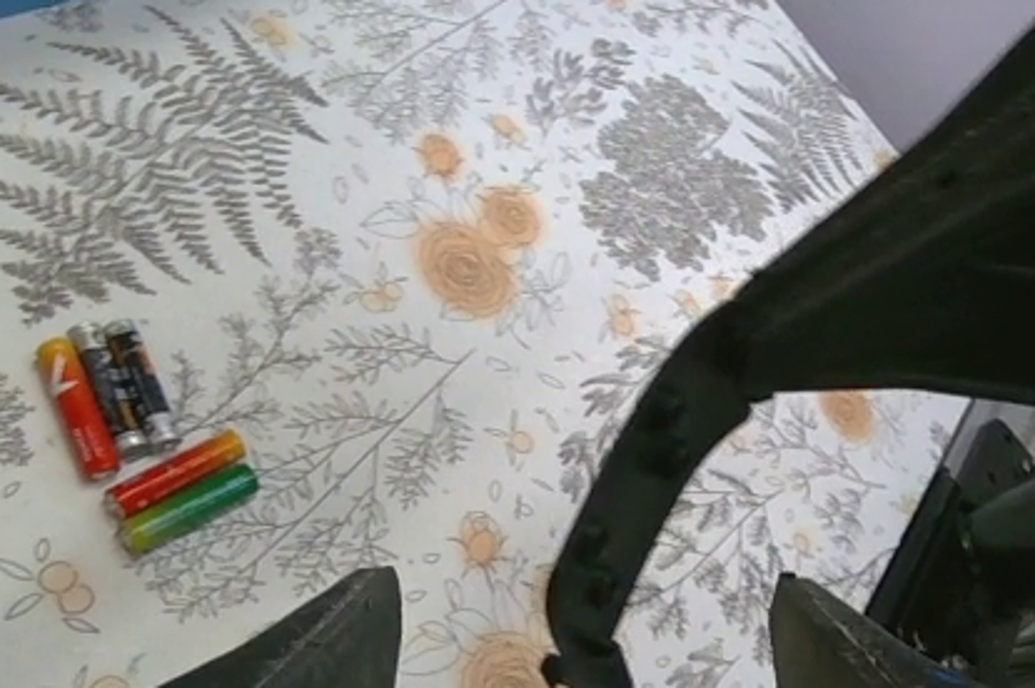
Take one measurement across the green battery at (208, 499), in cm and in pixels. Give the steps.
Real size ≈ 4.3 cm
Edge pixels: (122, 543), (256, 476)
Size in pixels = √((256 - 122)² + (543 - 476)²) = 150 px
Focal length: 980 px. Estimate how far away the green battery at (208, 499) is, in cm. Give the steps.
Depth = focal length · real size / size in pixels = 980 · 4.3 / 150 = 28.1 cm
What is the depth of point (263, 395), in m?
0.33
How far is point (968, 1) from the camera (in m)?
0.62
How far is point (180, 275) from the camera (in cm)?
32.6
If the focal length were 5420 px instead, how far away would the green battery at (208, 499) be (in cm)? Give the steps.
Depth = focal length · real size / size in pixels = 5420 · 4.3 / 150 = 155.4 cm
